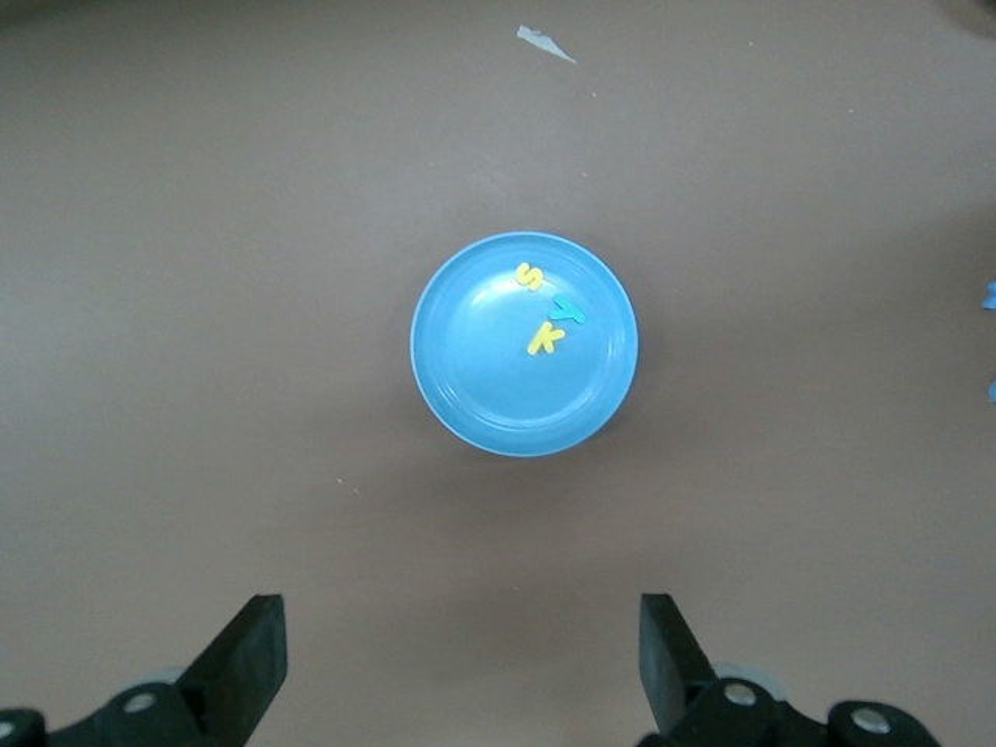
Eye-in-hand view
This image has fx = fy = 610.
Estimate the straight-line distance from the gripper tips to the blue plate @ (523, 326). Approx. 39.0 centimetres
